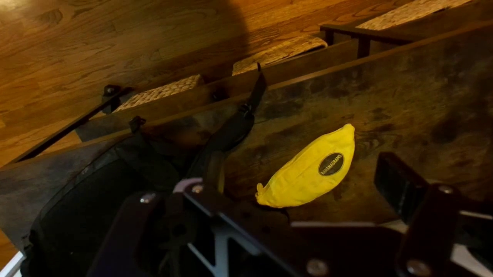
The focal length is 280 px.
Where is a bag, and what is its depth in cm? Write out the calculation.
Location: (314, 172)
Opposite edges: (269, 206), (354, 140)
Apparent size = √((354 − 269)² + (206 − 140)²) = 108 px
Actual size ≈ 19.1 cm
Depth = focal length × actual size ÷ apparent size = 280 × 19.1 ÷ 108 = 49.5 cm
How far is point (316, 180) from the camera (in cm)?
49.1
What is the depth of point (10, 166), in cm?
53.8
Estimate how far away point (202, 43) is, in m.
1.182
